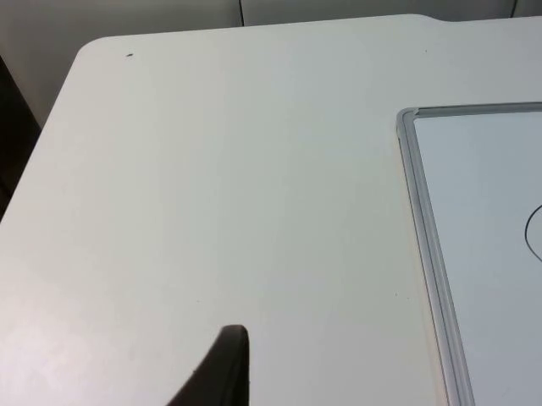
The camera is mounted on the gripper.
By my estimate, point column 34, row 305 is 46.5 cm from the camera.
By my estimate, point column 276, row 244 is 48.2 cm from the camera.
By my estimate, point column 483, row 160 is 52.5 cm from the camera.
